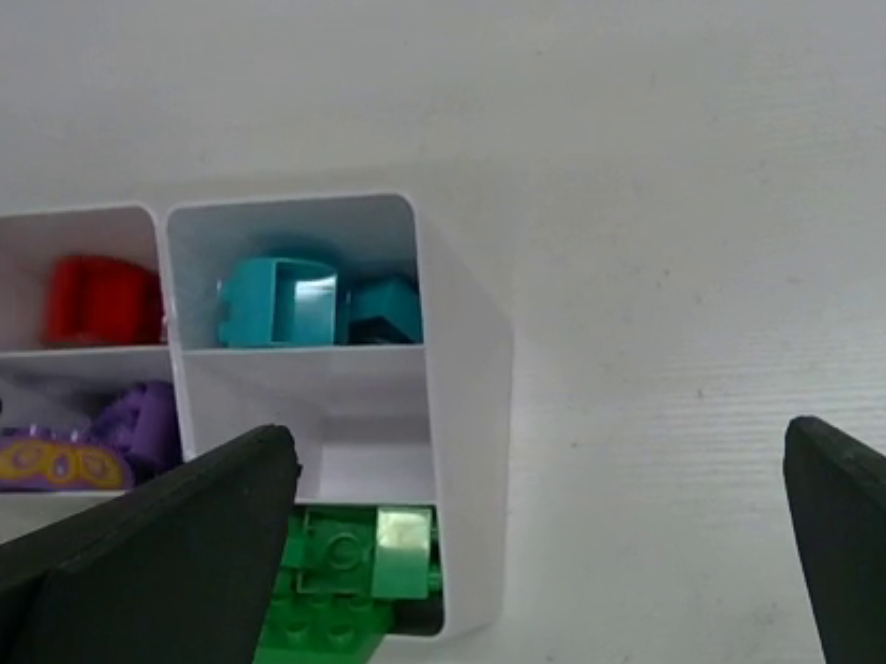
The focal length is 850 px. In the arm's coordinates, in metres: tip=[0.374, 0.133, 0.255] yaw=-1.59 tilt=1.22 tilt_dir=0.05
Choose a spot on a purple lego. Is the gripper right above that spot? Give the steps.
Purple lego: pixel (130, 443)
Where the gripper would land: (666, 549)
Error right in the image ≈ -0.209 m
Error up in the image ≈ 0.042 m
Image right, in the arm's axes = (cos(yaw), sin(yaw)) = (cos(-1.59), sin(-1.59)) = (-0.019, -1.000)
Image up, in the arm's axes = (-sin(yaw), cos(yaw)) = (1.000, -0.019)
Move = error right · image right + error up · image up = -0.209 · (-0.019, -1.000) + 0.042 · (1.000, -0.019) = (0.046, 0.208) m
New position = tip + move = (0.374, 0.133) + (0.046, 0.208) = (0.420, 0.341) m
Distance to move = √(0.046² + 0.208²) = 0.213 m
Lined up (within 0.02 m)? 0.213 ≥ 0.02, so no
